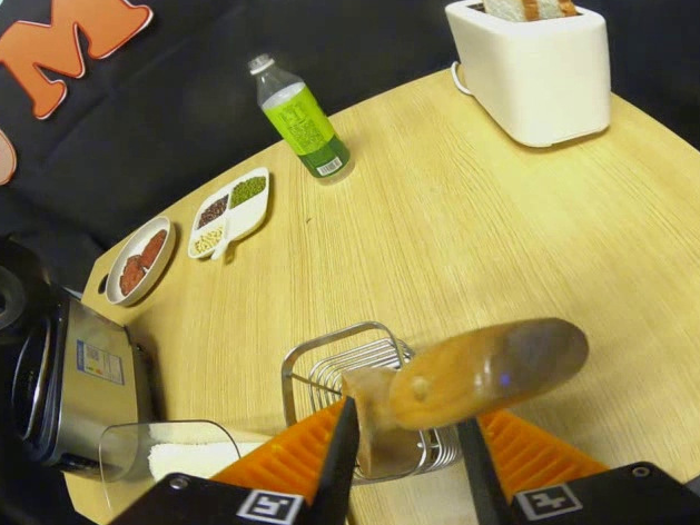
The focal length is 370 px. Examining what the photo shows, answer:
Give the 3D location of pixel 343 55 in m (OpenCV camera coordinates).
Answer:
(-0.024, -0.403, 0.518)

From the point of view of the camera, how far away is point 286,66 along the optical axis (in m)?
0.53

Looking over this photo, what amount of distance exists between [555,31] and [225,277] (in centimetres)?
48.5

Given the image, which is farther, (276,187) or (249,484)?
(276,187)

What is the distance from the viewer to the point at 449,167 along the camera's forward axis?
375 mm

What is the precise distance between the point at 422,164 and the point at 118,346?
17.70 inches

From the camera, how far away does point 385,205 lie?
0.39 m

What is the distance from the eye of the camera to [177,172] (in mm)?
680

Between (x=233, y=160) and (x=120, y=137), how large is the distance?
0.859ft

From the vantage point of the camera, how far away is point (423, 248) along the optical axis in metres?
0.33

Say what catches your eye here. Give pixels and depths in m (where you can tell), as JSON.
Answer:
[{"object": "green bottle", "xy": [302, 122], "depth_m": 0.377}, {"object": "wire chopstick holder", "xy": [335, 370]}, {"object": "white toaster", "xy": [535, 67], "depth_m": 0.237}, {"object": "small plate", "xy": [140, 261], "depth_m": 0.597}, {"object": "wooden spoon", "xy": [487, 370]}, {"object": "wooden table", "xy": [630, 284], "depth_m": 0.209}]

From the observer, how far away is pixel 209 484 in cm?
7.5

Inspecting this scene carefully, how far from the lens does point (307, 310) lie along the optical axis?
349 mm

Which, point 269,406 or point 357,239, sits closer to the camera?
point 269,406

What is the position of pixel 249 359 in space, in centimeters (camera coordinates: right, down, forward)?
(-10.6, 11.4, 34.7)

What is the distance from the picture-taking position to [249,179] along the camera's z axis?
0.56 metres

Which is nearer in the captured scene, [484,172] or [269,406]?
[269,406]

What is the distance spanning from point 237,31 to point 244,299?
1.603 feet
